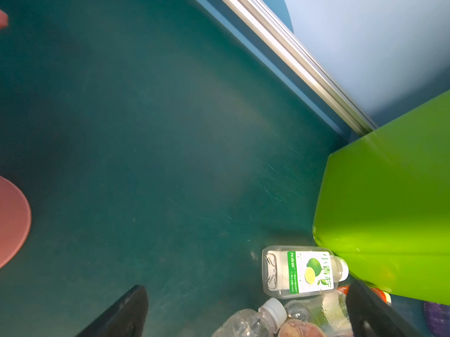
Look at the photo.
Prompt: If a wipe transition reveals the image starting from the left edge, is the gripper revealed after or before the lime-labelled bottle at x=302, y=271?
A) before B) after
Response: A)

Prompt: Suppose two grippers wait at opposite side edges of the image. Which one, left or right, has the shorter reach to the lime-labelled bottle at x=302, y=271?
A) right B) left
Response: A)

